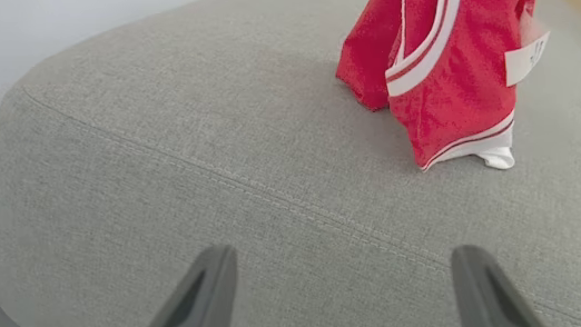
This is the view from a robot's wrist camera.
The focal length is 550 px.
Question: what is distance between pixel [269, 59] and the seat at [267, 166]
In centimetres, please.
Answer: 12.6 cm.

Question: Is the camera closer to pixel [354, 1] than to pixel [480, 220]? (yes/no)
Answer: No.

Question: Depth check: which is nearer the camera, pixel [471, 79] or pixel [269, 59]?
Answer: Pixel [471, 79].

